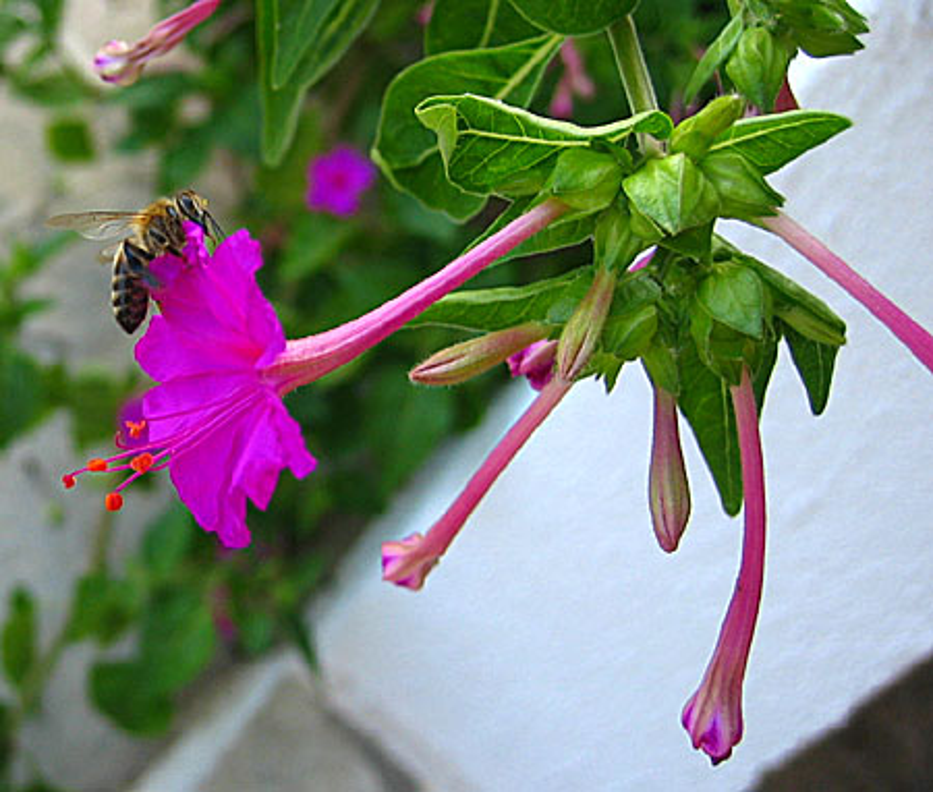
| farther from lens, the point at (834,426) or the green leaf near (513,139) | the point at (834,426) |
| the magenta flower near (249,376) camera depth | 17 cm |
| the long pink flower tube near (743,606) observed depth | 17 cm |
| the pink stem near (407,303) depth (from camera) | 17 cm |
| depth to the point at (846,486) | 23 cm |
